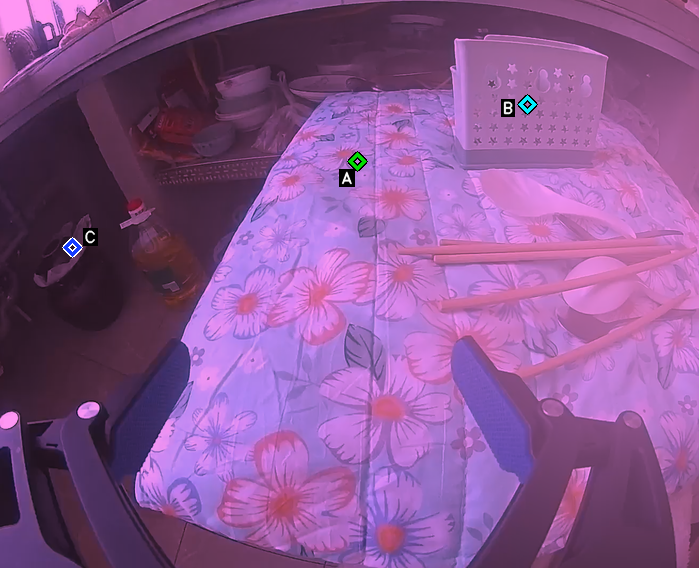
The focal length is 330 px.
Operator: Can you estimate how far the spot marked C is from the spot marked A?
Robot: 34.4 inches
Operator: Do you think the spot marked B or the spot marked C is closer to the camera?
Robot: the spot marked B
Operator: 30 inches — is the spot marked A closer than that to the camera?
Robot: yes
